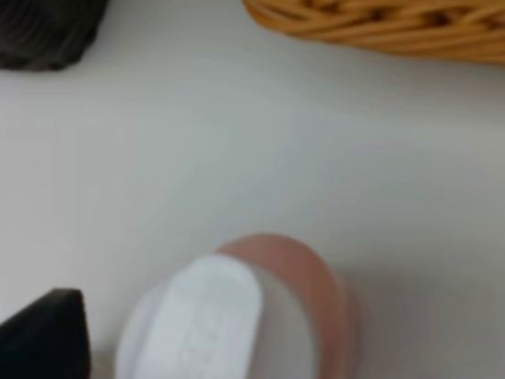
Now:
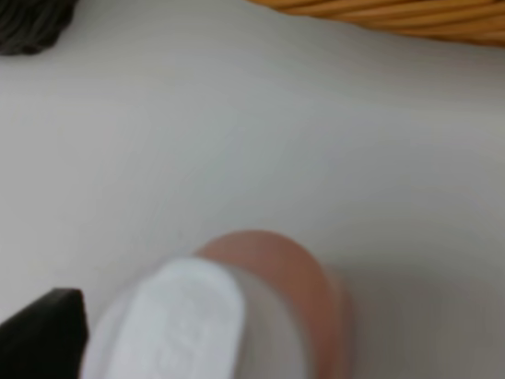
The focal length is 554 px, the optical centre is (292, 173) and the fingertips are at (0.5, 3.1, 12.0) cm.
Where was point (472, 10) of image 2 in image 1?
[467, 38]
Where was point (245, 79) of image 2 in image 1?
[258, 96]
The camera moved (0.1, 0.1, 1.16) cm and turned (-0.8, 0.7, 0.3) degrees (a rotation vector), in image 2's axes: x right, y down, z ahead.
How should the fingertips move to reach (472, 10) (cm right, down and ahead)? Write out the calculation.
Match in image 1: (467, 38)
Lens distortion: small
Without the rotation = (467, 38) rotated by (0.8, -0.7, -0.3) degrees = (459, 29)
Shift in y = 29 − 10 = 19 px
Pixels from centre = 29 − 173 = -144 px
Depth = (focal length × move down − pixels from centre × move ahead) ÷ shift = (554 × 0.1 − (-144) × 1.16) ÷ 19 = (55.4 − (-167.04)) ÷ 19 = 222.44 ÷ 19 = 11.7 cm
Right of the camera = (x − centre x) × depth ÷ focal length = (472 − 292) × 11.7 ÷ 554 = 3.8 cm
Down from the camera = (y − centre y) × depth ÷ focal length = (10 − 173) × 11.7 ÷ 554 = -3.4 cm
Offset = (right, down, depth) − fingertips = (3.8, -3.4, 11.7) − (0.5, 3.1, 12.0) = (3.3, -6.5, -0.3) cm
Between the fingers? no
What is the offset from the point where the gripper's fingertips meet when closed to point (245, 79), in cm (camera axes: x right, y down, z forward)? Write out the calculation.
Match in image 1: (258, 96)
Lens distortion: small
Without the rotation = (258, 96) rotated by (0.8, -0.7, -0.3) degrees = (251, 88)
Shift in y = 88 − 79 = 9 px, too small to triangulate
Depth by eye ≈ 20.3 cm
Right of the camera = (x − centre x) × depth ÷ focal length = (245 − 292) × 20.3 ÷ 554 = -1.7 cm
Down from the camera = (y − centre y) × depth ÷ focal length = (79 − 173) × 20.3 ÷ 554 = -3.4 cm
Offset = (right, down, depth) − fingertips = (-1.7, -3.4, 20.3) − (0.5, 3.1, 12.0) = (-2.2, -6.5, 8.3) cm
Between the fingers? no
